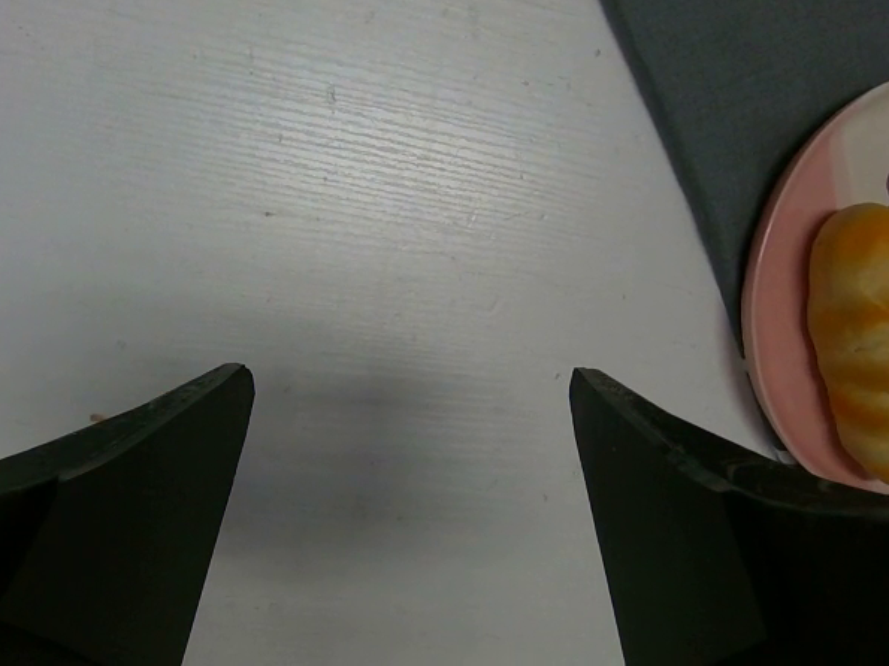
Please state where the golden bread roll is relative to the camera as three numbers (x, y, z) in mm, using axes x right, y down, z forward.
(179, -21, 238)

